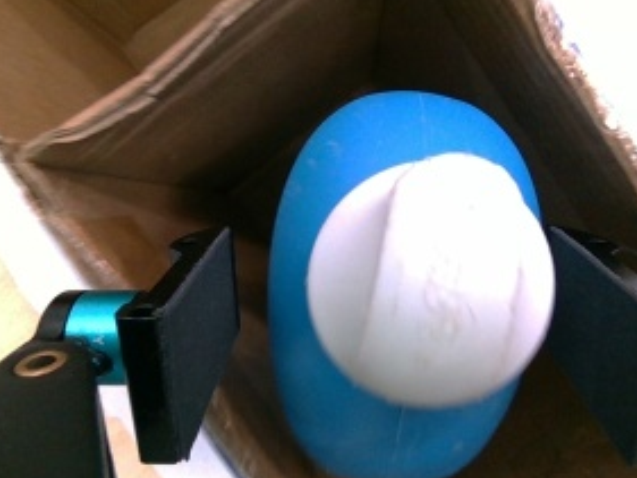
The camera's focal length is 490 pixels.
> Estimate depth: the spot at 73,82. Round it.
~16 cm
> How far from the camera would you say the spot at 581,30 is? Round it.
~25 cm
> At what distance from the camera does the spot at 289,26 appear? Round it.
~12 cm
> Is the spot at 504,112 farther from the camera than the spot at 23,159, or is it the other way around?
The spot at 504,112
> If I'm looking through this camera, how far away is the spot at 62,164? Round it.
~11 cm
> What's the range from the camera to the spot at 513,64? Round it.
~10 cm
> The spot at 513,64 is how far from the spot at 289,26? Round it.
~5 cm
